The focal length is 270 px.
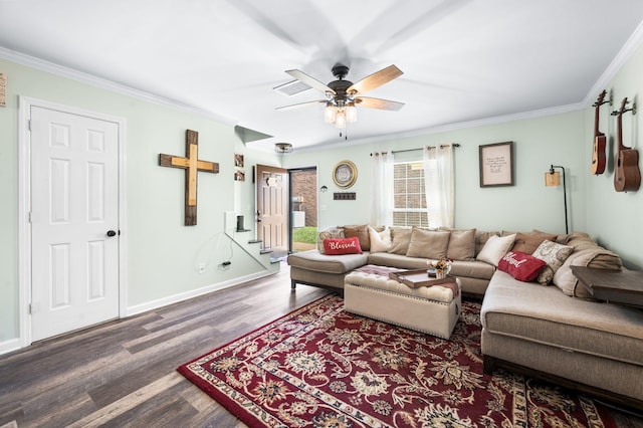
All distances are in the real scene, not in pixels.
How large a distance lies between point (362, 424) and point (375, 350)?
81cm

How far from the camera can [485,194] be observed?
4.19 m

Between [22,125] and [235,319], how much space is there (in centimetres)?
262

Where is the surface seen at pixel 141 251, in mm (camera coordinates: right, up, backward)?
(-2108, -440, -3203)

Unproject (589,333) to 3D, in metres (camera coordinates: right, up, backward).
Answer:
(1.61, -0.71, -1.64)

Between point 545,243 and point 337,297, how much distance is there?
248cm

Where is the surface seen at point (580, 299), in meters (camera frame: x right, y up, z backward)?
(1.95, -0.65, -2.07)

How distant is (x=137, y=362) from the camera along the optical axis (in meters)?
2.16

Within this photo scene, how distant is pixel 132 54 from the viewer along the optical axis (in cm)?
238

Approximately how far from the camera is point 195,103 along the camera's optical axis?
3506mm

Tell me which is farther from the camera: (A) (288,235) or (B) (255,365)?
(A) (288,235)

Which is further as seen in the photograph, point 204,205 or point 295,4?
point 204,205

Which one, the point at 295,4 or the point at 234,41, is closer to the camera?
the point at 295,4

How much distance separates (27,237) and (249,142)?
3547 millimetres

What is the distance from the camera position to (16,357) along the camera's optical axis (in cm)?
225

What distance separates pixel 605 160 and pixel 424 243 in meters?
2.10

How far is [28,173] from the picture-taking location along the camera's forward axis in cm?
244

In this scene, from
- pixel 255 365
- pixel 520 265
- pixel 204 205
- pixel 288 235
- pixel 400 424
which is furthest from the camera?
pixel 288 235

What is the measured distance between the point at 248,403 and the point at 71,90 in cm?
328

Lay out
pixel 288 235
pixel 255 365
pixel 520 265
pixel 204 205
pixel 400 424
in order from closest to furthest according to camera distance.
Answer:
pixel 400 424 → pixel 255 365 → pixel 520 265 → pixel 204 205 → pixel 288 235

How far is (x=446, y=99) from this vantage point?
3371 millimetres

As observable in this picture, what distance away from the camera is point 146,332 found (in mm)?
2676

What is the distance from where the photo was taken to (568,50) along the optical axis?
2.33 m
